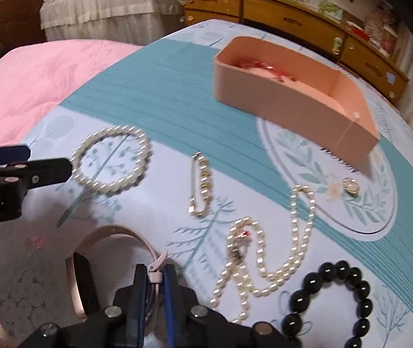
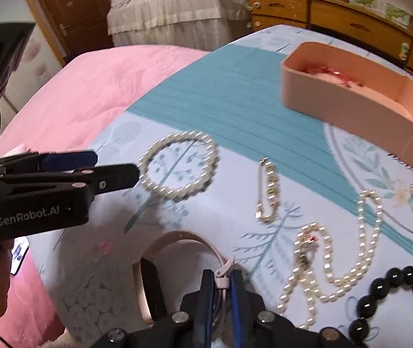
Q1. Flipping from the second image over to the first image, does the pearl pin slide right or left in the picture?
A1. left

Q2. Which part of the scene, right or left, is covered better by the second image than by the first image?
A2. left

